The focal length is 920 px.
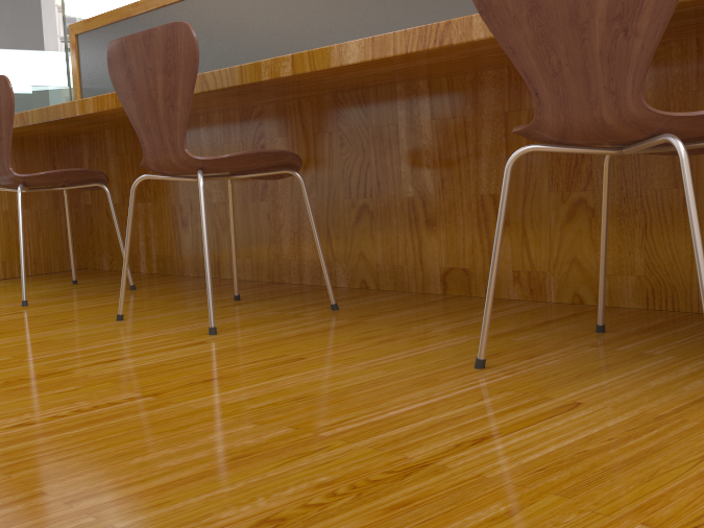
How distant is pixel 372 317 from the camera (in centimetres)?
211

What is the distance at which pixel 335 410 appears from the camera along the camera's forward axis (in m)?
1.31

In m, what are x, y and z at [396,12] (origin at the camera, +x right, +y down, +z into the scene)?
(0.12, -0.68, 2.48)

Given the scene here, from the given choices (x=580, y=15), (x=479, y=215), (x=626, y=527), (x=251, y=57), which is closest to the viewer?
(x=626, y=527)

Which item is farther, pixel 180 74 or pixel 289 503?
pixel 180 74

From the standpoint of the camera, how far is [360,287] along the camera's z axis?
104 inches

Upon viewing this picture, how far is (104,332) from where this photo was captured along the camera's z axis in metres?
2.15

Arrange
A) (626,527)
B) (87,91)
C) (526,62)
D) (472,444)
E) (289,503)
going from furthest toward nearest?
(87,91), (526,62), (472,444), (289,503), (626,527)

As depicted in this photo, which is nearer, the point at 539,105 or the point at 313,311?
the point at 539,105

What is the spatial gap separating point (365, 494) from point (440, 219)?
4.84 ft

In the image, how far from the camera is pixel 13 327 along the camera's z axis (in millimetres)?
2324

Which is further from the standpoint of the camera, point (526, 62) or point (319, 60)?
point (319, 60)

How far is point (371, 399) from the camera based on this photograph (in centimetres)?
137

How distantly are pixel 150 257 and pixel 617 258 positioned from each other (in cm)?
197

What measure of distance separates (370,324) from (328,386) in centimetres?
57

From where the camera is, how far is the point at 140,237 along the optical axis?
351cm

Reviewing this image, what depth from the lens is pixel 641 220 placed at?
1.97 metres

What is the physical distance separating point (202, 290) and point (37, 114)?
2.76ft

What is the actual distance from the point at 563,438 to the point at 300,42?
6.31 ft

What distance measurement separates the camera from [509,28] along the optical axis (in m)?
1.42

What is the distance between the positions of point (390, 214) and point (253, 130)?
65 centimetres

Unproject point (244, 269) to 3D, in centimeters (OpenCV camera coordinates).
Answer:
(-35, 2, 304)

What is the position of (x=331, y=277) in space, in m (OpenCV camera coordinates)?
(-0.06, 0.04, 2.73)
